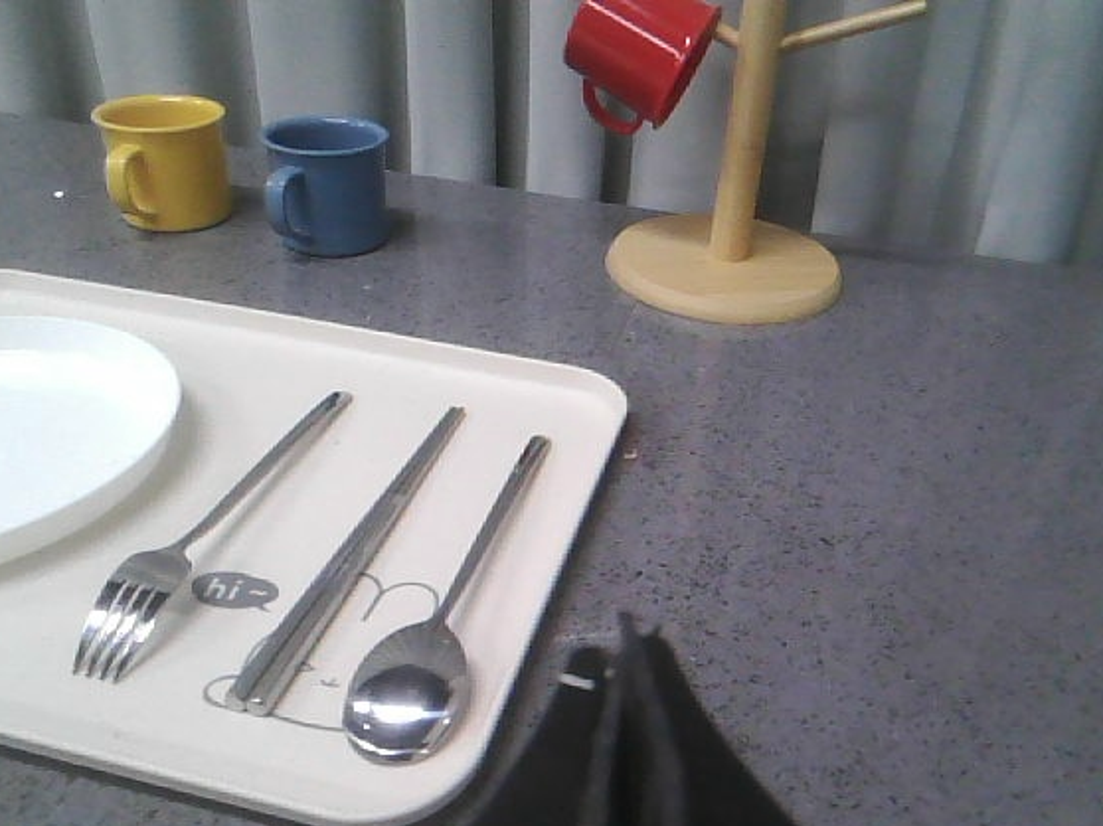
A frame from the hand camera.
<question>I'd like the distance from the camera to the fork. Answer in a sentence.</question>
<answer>The distance between the lens and the fork is 13.2 inches.</answer>
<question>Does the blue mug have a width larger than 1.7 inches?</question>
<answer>Yes</answer>
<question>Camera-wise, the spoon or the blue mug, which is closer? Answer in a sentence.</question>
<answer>Looking at the spoon and the blue mug, what sits nearer the lens is the spoon.</answer>
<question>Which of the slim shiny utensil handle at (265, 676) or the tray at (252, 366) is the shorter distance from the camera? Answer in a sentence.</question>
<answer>For the slim shiny utensil handle at (265, 676) versus the tray at (252, 366), closer to the camera is the slim shiny utensil handle.</answer>
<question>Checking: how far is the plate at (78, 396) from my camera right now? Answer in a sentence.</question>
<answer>Along the camera's viewing axis, the plate at (78, 396) is 17.6 inches out.</answer>
